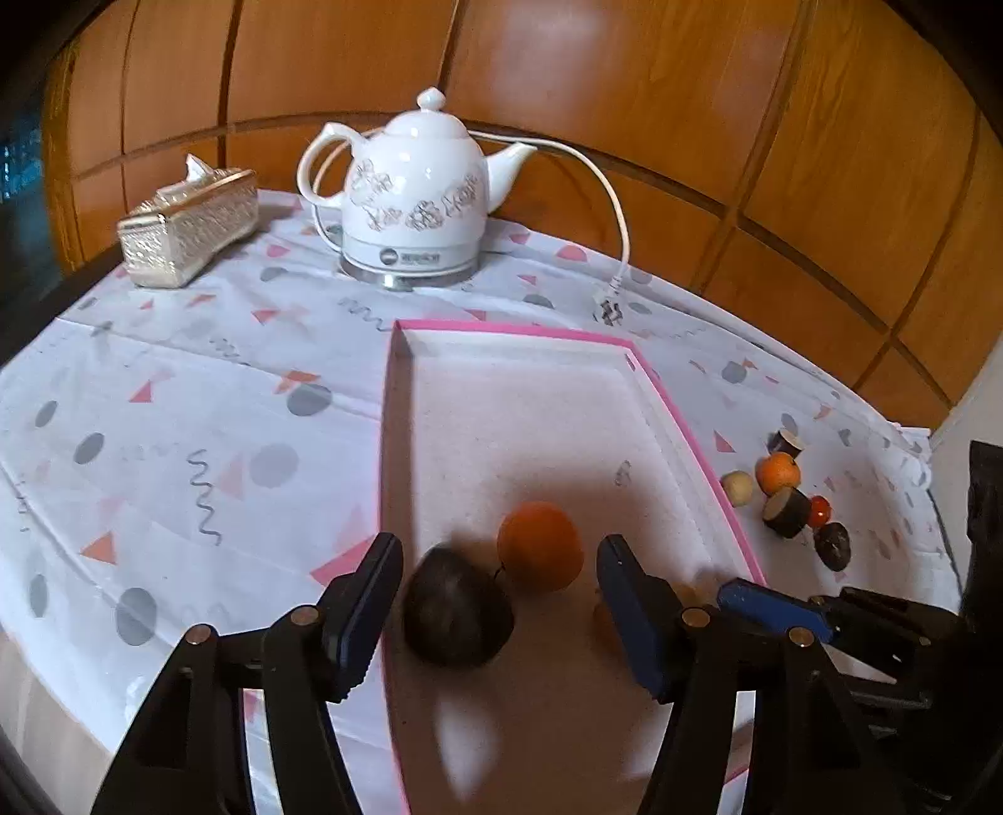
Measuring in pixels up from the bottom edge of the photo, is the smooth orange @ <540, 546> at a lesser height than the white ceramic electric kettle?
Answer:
yes
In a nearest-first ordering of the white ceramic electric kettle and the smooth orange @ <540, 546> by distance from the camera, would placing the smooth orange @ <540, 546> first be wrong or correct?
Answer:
correct
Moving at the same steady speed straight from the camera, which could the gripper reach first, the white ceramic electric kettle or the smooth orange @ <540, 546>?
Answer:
the smooth orange
